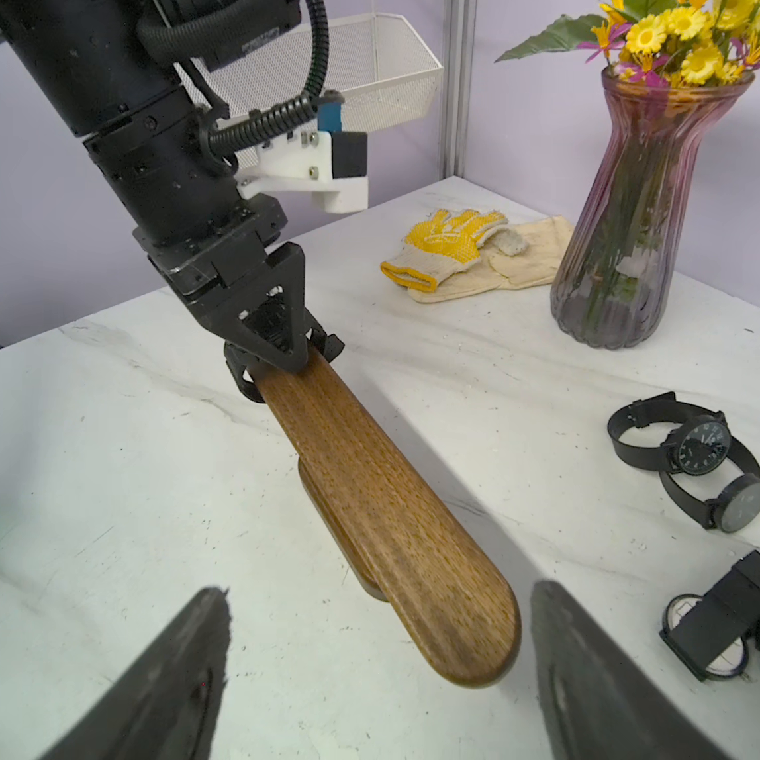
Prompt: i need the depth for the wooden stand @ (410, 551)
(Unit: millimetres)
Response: 211 millimetres

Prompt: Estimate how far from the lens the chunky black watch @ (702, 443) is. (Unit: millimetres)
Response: 304 millimetres

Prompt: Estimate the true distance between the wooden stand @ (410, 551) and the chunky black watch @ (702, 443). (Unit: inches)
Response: 9 inches

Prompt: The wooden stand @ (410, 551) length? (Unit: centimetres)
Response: 21 centimetres

